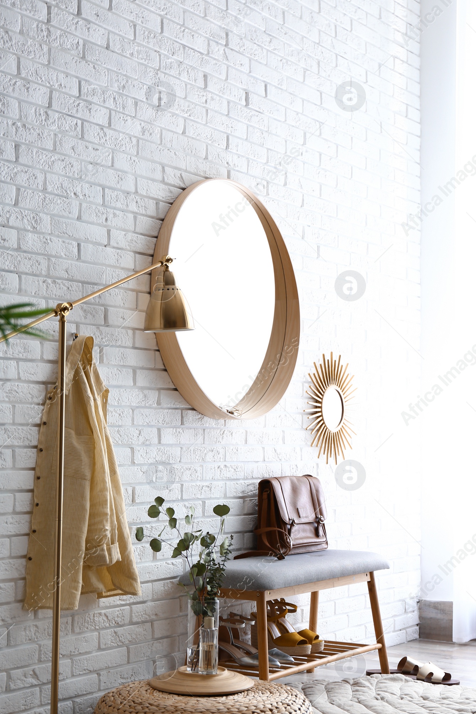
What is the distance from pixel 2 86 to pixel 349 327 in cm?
196

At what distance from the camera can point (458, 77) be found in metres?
4.30

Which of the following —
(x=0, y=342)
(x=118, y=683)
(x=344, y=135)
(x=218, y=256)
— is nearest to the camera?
(x=0, y=342)

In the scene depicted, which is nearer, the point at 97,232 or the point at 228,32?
the point at 97,232

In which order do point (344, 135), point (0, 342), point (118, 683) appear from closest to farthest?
point (0, 342) → point (118, 683) → point (344, 135)

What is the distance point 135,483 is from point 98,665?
0.54 m

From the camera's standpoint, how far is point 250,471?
3.19m

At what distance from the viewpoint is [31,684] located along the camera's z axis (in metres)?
2.31

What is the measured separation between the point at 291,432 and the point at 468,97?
6.51ft

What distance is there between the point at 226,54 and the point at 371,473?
1877 mm

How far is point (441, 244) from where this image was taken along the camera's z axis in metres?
4.37

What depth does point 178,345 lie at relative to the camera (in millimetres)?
2774

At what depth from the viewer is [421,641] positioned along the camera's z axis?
4.07 meters

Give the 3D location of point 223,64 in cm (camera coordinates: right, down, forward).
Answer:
(-5, -104, 317)

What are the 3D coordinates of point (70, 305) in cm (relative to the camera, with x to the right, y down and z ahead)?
(-43, -13, 226)

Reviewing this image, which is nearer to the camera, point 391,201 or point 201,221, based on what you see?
point 201,221

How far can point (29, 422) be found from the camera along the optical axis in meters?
2.36

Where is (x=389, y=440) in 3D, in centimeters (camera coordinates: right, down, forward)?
(71, 39, 409)

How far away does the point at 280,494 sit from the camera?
310 centimetres

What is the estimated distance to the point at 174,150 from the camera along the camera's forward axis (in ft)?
9.58

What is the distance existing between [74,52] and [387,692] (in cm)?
226

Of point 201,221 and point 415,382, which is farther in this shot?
point 415,382

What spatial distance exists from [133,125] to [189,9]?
56cm
